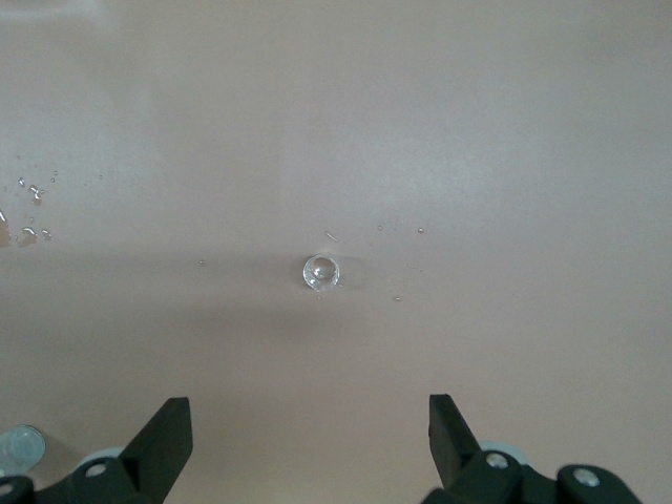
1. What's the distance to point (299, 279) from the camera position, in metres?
0.637 metres
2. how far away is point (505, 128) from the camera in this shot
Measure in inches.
23.8 inches
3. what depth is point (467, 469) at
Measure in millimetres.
111 millimetres
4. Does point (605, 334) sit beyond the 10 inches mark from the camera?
yep
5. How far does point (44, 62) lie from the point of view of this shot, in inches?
24.1 inches
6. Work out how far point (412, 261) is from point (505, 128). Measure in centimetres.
24.3 centimetres
